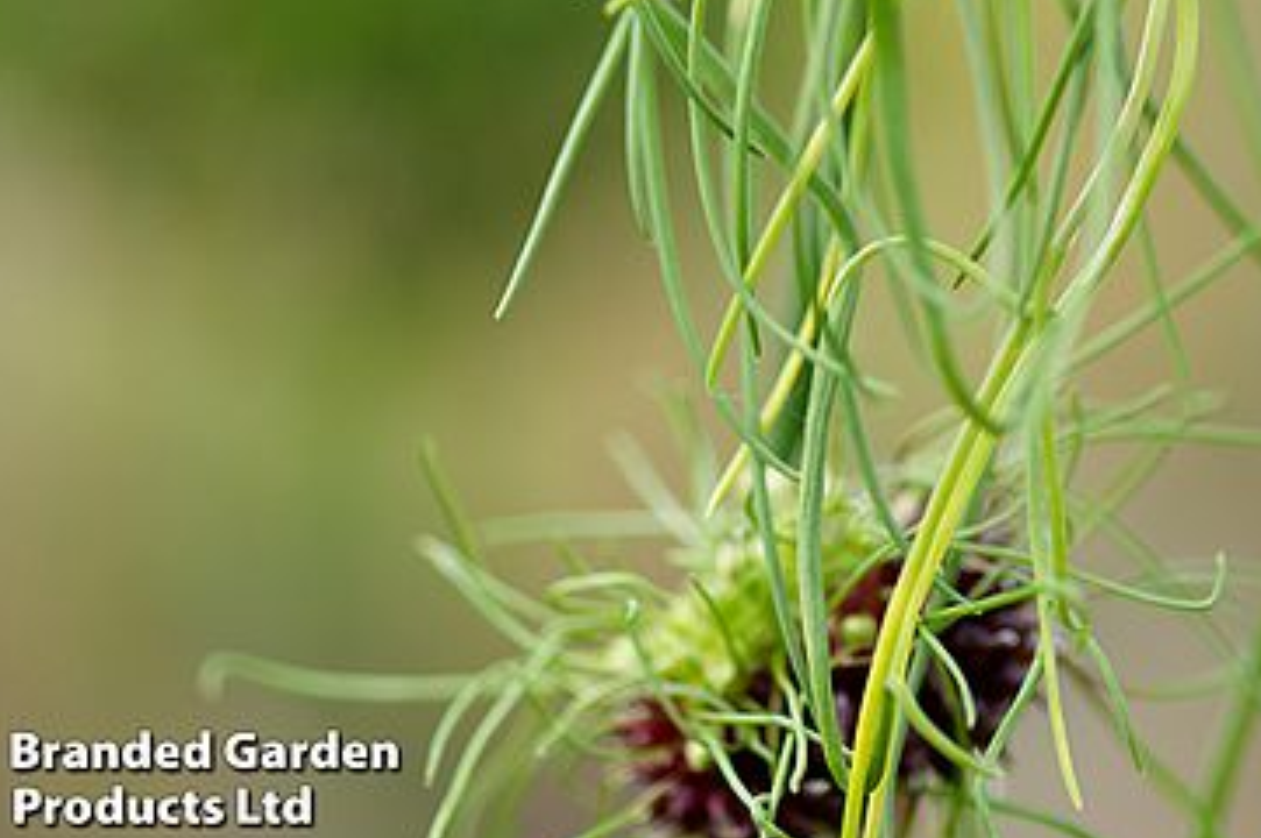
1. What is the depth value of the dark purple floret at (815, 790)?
21.0 centimetres
